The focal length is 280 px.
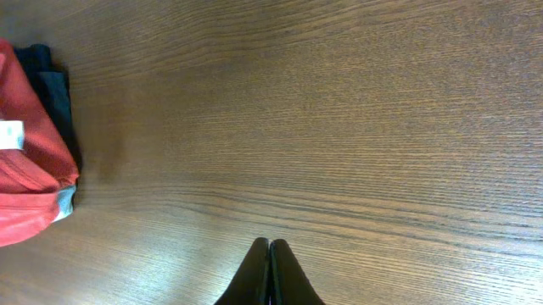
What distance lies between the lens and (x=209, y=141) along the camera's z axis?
292 millimetres

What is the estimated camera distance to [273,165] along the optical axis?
0.26m

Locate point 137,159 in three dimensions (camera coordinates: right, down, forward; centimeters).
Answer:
(-16.8, 1.0, 34.9)

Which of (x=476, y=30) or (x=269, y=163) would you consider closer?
(x=476, y=30)

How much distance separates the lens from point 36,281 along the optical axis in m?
0.52

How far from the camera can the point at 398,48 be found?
203 millimetres

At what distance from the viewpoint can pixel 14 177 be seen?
30.3 centimetres

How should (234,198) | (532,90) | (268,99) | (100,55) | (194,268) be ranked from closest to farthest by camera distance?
(532,90)
(268,99)
(234,198)
(194,268)
(100,55)

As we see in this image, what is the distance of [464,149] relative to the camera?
19.1 centimetres

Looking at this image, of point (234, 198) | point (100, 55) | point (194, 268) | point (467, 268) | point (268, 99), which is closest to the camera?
point (467, 268)

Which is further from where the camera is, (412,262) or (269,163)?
(269,163)

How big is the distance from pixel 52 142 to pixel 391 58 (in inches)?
15.88

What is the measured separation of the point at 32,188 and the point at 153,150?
14.4 cm

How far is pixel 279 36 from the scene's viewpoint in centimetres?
24.5

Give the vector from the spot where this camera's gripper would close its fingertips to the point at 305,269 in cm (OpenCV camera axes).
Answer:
(3.4, 7.6, 16.2)

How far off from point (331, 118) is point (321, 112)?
1.0cm

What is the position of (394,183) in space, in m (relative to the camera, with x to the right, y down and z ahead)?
(0.098, 0.025, 0.214)

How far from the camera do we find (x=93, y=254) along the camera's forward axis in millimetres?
418

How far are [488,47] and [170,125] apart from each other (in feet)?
0.97

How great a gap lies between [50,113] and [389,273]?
18.53 inches

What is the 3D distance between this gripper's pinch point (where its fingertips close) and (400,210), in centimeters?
15.8

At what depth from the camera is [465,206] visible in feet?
0.64

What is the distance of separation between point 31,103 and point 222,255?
298 mm

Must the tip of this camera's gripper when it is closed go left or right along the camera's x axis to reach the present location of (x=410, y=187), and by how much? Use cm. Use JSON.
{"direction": "right", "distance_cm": 10.8}

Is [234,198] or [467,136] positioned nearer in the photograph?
[467,136]

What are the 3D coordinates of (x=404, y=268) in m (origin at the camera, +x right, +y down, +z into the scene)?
(0.107, 0.093, 0.217)

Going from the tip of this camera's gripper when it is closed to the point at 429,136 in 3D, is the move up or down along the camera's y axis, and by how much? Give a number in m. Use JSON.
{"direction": "up", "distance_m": 0.046}
